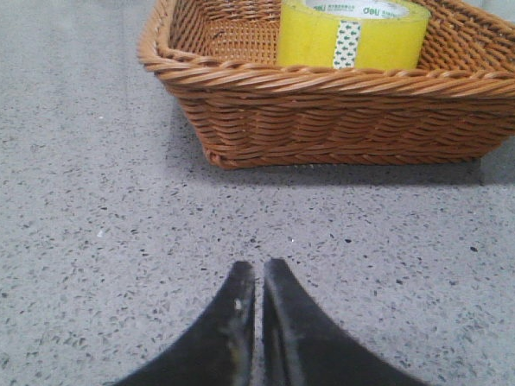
the brown wicker basket at pixel (258, 112) lateral displacement from the gripper axis	2 millimeters right.
the tape at pixel (342, 34) lateral displacement from the gripper axis	60 millimeters right.
fingertip plane to the brown wicker basket at pixel (258, 112)	105 millimeters.
the tape at pixel (342, 34) forward separation from the jaw tips along the approach axis	207 millimeters.
